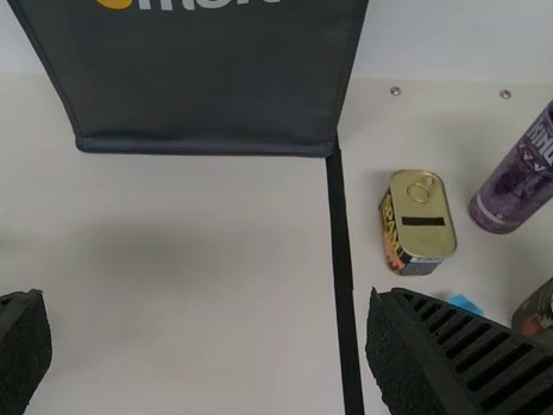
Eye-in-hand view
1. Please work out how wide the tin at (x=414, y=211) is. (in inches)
2.5 in
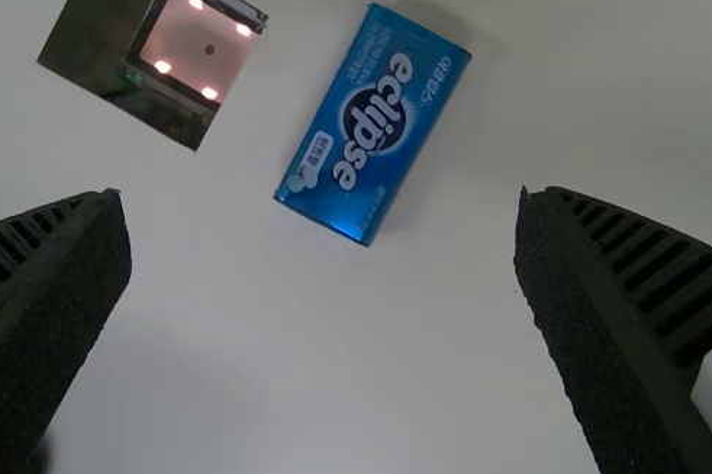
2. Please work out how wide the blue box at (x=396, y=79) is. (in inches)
1.5 in
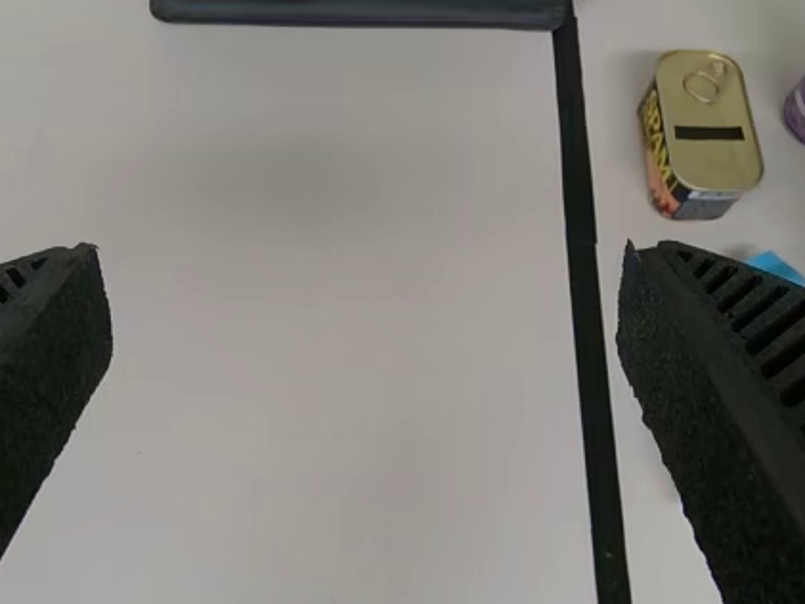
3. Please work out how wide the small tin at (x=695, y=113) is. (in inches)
2.5 in
